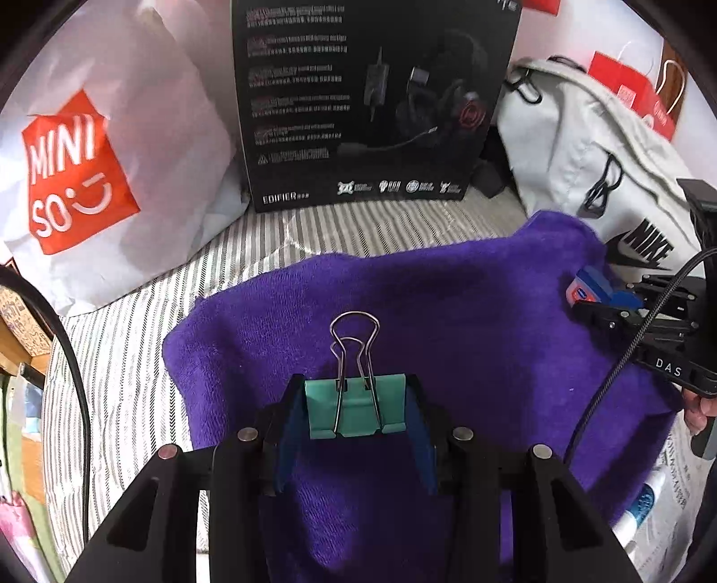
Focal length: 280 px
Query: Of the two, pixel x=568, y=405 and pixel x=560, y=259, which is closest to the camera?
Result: Pixel x=568, y=405
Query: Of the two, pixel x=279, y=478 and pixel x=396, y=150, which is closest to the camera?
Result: Pixel x=279, y=478
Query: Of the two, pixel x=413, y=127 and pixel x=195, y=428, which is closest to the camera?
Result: Pixel x=195, y=428
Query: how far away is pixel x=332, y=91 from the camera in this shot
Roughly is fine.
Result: 15 centimetres
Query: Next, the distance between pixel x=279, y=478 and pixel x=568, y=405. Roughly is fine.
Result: 18 centimetres
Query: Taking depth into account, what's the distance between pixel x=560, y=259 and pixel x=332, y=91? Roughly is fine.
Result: 23 centimetres
